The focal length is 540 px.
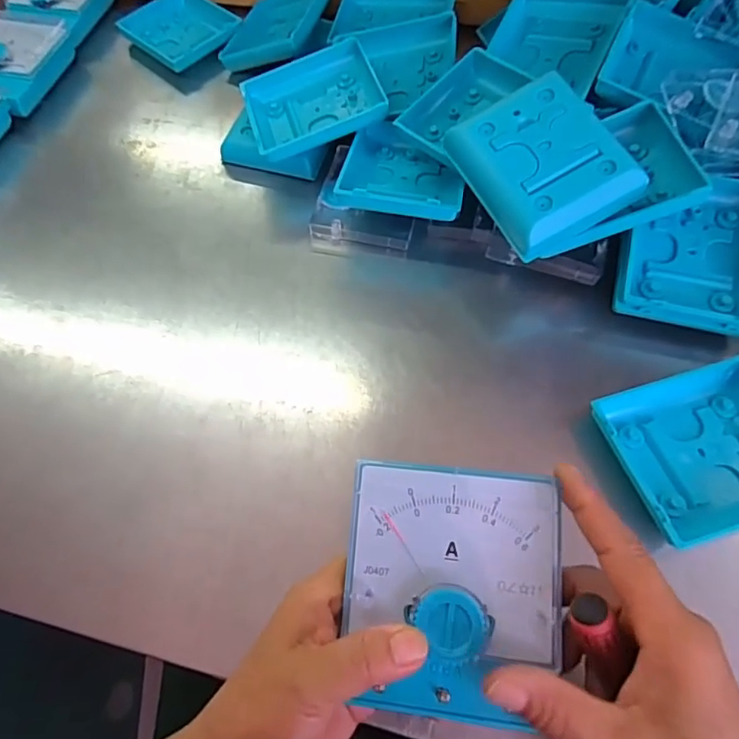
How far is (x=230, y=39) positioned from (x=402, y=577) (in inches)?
22.01

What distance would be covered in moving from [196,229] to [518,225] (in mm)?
262

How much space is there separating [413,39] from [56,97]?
38.8 centimetres

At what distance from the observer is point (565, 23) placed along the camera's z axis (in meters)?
0.461

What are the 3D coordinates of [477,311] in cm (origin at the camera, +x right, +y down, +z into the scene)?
(8.4, -4.6, 43.0)

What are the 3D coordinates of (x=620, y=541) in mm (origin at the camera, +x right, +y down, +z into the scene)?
(105, 72, 239)

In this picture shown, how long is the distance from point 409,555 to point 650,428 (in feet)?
0.661

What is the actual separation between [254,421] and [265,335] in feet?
0.229

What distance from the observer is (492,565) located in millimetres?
264

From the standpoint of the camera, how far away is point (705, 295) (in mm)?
394

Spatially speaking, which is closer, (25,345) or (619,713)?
(619,713)

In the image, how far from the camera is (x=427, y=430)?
1.226 feet

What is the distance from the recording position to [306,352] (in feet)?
1.308

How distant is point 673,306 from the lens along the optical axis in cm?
38.0

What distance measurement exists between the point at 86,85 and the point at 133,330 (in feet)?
1.177

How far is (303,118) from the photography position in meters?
0.464

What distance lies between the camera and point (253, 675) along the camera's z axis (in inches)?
9.60

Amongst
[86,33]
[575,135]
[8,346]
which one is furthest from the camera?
[86,33]

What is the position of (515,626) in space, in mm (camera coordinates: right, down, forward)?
(66, 118, 257)

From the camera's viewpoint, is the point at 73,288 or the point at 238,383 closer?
the point at 238,383

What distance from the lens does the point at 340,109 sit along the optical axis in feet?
1.517

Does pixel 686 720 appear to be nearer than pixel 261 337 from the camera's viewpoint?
Yes

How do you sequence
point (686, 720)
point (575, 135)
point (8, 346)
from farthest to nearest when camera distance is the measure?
1. point (8, 346)
2. point (575, 135)
3. point (686, 720)
